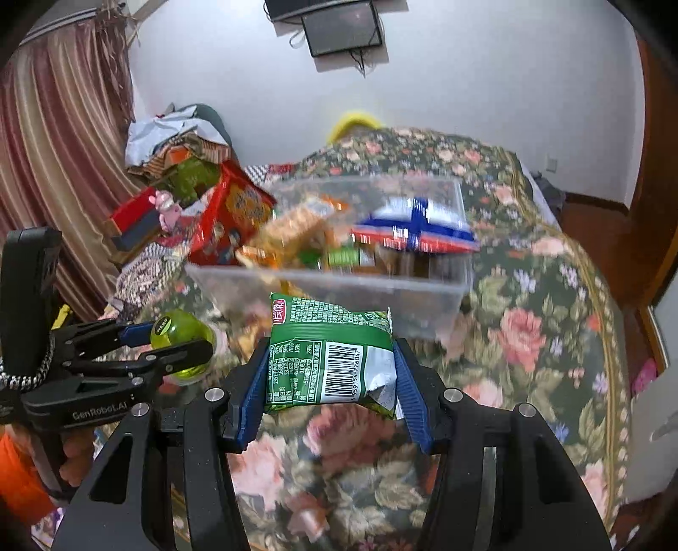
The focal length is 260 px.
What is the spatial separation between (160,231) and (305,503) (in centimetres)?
125.7

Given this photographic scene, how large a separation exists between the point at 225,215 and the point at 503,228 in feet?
1.36

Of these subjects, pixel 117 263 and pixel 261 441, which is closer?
pixel 261 441

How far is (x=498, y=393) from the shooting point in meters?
0.16

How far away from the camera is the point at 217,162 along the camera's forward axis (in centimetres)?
147.2

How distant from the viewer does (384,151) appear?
1.978 ft

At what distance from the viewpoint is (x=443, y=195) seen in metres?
0.26

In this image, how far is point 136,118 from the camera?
138.4 centimetres

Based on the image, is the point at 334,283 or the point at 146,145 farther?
the point at 146,145

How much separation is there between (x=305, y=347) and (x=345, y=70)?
1.57 m

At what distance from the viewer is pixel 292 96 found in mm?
1284

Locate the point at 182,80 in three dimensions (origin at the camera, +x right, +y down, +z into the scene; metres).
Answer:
(-1.081, -1.452, 1.240)

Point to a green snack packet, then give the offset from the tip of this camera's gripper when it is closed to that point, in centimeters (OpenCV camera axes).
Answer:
[331,356], offset (-0.1, -0.6, -2.7)

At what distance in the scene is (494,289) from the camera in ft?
0.69

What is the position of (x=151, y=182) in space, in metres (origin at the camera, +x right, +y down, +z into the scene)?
(-1.204, -0.660, 1.367)

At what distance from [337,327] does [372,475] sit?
117 mm

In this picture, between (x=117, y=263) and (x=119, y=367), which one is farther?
(x=117, y=263)

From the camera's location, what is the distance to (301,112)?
1355 mm
